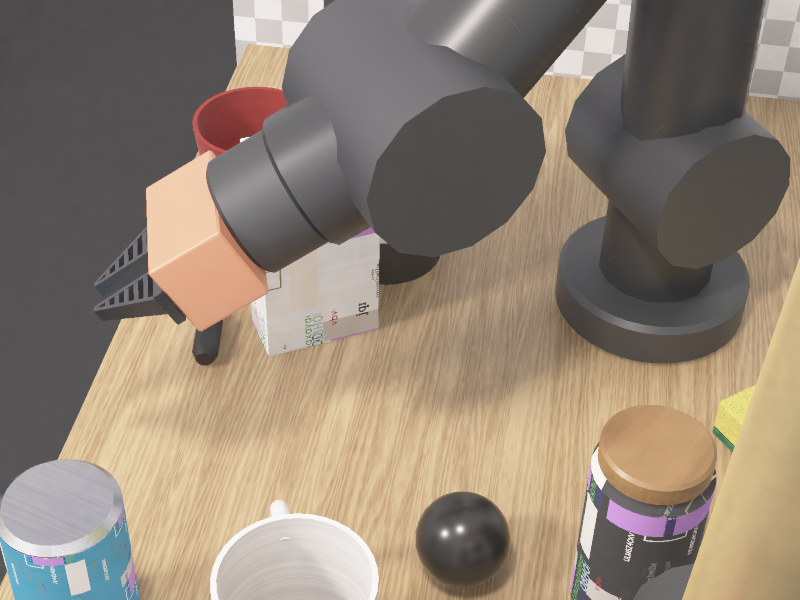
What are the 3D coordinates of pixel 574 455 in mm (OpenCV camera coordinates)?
(115, 103, 927)

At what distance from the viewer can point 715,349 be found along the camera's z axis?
39.25 inches

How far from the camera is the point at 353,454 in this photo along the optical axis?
924mm

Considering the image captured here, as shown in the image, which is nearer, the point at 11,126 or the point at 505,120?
the point at 505,120

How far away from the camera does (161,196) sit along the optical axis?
0.802 m

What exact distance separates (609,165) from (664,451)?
0.833ft

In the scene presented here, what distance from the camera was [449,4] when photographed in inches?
28.93

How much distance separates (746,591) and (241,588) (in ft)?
1.037

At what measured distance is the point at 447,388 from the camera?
971 millimetres

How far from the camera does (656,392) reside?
97.2 centimetres

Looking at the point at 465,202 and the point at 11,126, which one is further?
the point at 11,126

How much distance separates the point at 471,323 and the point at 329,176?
305mm

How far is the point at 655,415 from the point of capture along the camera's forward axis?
0.766m

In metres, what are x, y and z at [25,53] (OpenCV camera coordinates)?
(-0.762, -0.502, 2.859)

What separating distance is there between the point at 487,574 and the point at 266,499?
15.8 cm

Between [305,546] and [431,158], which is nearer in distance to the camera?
[431,158]

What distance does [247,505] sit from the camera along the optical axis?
2.919ft
